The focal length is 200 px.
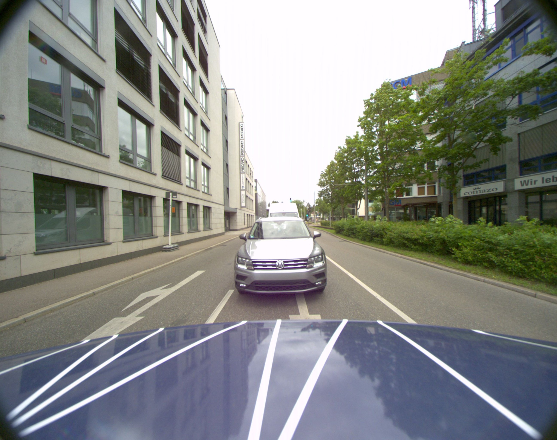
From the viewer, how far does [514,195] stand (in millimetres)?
12779

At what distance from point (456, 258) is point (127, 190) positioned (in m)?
12.0

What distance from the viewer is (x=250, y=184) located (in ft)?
137

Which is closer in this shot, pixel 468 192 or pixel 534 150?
pixel 534 150

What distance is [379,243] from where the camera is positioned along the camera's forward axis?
35.3 ft

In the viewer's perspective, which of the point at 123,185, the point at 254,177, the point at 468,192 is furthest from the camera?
the point at 254,177

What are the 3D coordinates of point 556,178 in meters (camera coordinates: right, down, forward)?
(15.13, -2.41, 10.70)

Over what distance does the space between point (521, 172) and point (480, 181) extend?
2490 millimetres

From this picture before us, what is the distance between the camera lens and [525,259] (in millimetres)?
4345

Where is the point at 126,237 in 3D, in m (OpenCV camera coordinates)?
(-6.33, 0.63, 8.06)

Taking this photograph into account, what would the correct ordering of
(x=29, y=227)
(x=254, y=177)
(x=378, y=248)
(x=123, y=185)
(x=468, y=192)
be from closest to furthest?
(x=29, y=227)
(x=123, y=185)
(x=378, y=248)
(x=468, y=192)
(x=254, y=177)

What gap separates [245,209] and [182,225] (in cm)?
2304

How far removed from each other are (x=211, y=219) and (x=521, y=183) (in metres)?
22.1

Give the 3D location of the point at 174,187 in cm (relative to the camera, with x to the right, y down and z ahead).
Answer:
(-616, -205, 1146)

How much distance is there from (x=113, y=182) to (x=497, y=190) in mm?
22201

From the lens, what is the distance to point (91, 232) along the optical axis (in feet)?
21.5

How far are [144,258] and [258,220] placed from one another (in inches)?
1884

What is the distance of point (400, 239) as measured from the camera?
8660 millimetres

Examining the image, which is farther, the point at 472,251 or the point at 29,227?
the point at 472,251

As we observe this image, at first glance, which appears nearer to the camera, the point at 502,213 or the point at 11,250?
the point at 11,250

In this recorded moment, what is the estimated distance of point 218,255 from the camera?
10085mm

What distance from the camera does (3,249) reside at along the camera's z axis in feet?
14.2

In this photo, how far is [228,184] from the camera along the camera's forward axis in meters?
28.4
